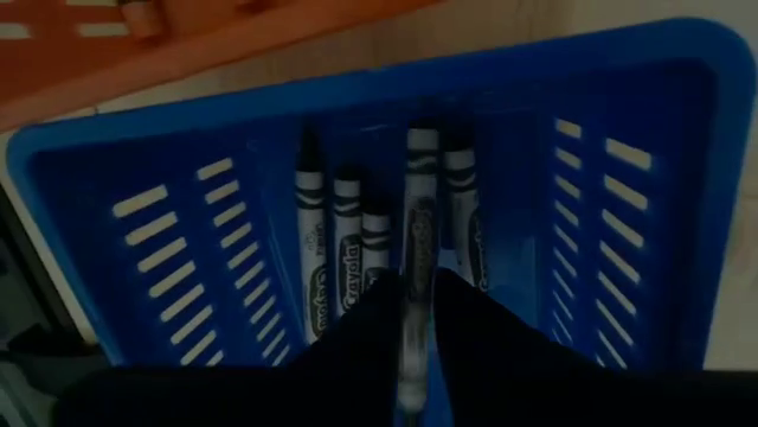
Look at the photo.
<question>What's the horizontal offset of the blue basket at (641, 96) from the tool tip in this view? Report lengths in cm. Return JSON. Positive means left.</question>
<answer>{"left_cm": -2.9}</answer>
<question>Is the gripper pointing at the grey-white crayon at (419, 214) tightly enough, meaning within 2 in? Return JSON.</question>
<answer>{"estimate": true}</answer>
